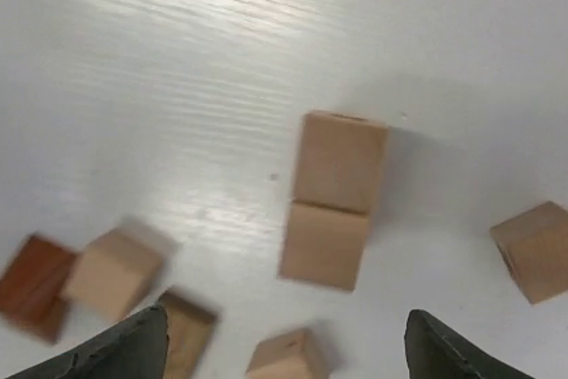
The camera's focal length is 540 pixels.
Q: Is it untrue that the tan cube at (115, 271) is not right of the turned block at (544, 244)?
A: no
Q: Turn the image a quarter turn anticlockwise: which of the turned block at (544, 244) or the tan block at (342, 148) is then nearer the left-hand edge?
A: the tan block
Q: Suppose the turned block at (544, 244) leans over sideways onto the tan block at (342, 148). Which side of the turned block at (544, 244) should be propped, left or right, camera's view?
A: left
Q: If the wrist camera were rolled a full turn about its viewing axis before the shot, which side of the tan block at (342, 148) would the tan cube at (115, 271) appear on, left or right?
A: left
